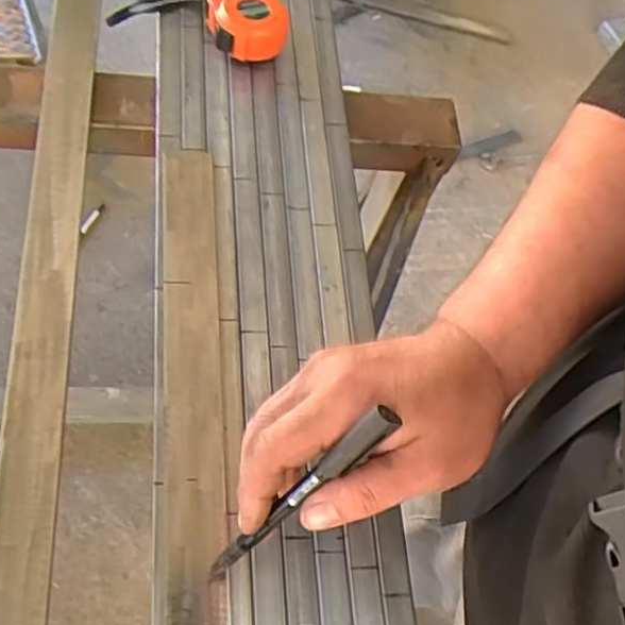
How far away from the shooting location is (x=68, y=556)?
115.9cm

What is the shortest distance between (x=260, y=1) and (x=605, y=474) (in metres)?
0.470

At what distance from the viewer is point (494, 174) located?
1.733m

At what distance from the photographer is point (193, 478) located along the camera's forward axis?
419 mm

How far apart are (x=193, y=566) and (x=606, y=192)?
308 mm

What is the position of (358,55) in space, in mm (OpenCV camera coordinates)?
(118, -670, 1846)

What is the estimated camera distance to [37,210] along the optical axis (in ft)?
1.663

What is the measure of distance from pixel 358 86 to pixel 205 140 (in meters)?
1.349

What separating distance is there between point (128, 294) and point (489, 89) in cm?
110.3

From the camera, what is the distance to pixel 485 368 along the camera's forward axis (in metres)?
0.352

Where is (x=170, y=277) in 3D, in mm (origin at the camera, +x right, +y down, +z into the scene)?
(-101, -24, 481)

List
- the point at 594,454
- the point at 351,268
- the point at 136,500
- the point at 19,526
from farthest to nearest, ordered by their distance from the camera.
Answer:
the point at 136,500 → the point at 351,268 → the point at 19,526 → the point at 594,454

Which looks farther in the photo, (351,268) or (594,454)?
(351,268)

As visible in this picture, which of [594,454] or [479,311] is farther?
[479,311]

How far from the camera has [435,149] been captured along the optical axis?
24.85 inches

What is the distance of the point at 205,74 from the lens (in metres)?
0.590

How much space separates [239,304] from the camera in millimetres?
493

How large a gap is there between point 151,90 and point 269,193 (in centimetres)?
15.7

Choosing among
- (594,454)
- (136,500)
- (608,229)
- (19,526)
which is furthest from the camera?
(136,500)

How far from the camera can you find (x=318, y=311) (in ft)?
1.646

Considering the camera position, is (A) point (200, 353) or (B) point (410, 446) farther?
(A) point (200, 353)

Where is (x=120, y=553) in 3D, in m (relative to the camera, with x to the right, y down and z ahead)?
(-0.340, 0.427, 1.171)

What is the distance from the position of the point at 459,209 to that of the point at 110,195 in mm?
815
